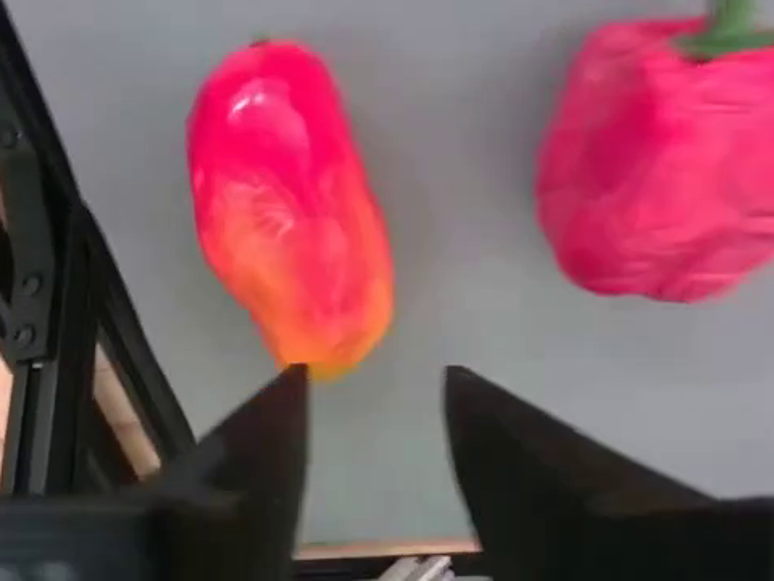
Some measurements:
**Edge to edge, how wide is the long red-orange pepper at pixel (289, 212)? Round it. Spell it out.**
five centimetres

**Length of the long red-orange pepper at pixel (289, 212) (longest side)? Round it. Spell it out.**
ten centimetres

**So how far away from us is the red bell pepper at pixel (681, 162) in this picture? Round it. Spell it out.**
twelve centimetres

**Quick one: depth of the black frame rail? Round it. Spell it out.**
nineteen centimetres

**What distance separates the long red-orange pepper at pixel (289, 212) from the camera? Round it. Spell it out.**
fourteen centimetres

